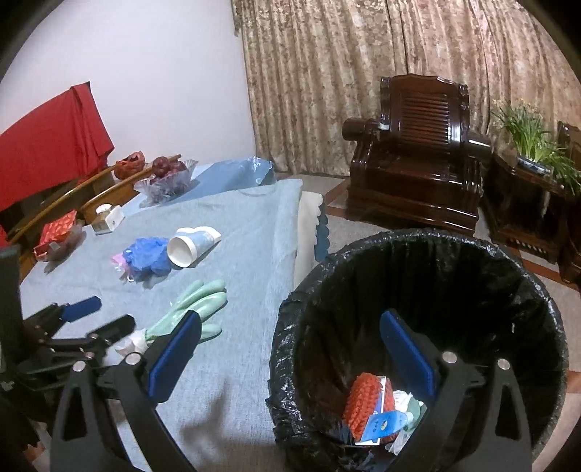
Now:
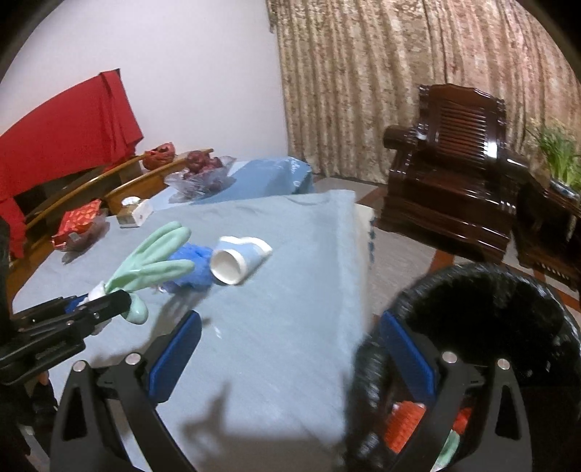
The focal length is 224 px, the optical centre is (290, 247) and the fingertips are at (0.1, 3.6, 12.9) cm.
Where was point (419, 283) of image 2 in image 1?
[347, 248]
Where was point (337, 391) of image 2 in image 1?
[262, 344]
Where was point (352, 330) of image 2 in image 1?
[279, 293]
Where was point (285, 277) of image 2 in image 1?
[231, 258]
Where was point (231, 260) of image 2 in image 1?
[183, 246]
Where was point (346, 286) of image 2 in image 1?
[278, 258]
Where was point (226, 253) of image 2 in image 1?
[179, 239]
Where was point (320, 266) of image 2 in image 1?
[262, 245]
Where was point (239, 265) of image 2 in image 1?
[190, 248]
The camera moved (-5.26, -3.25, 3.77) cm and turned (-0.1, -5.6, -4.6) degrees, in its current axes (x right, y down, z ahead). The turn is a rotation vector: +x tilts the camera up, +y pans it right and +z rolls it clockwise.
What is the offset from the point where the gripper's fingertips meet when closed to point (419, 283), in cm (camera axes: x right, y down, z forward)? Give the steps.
Same point in image 1: (347, 248)
Lens distortion: too large to triangulate
Depth by eye: about 21.9 cm
Right of the camera: about 14.5 cm
Down from the camera: about 4.0 cm
From the fingertips = (right, down, depth) - fingertips = (14.5, 4.0, 21.9) - (0.1, 3.6, 12.9) = (14.4, 0.4, 9.0) cm
Between the fingers? no
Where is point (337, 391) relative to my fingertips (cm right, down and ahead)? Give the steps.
Same point in image 1: (262, 344)
Lens distortion: too large to triangulate
Depth by eye: about 15.6 cm
Right of the camera: about 3.9 cm
Down from the camera: about 12.1 cm
From the fingertips = (right, down, depth) - fingertips = (3.9, 12.1, 15.6) - (0.1, 3.6, 12.9) = (3.8, 8.5, 2.7) cm
Between the fingers? no
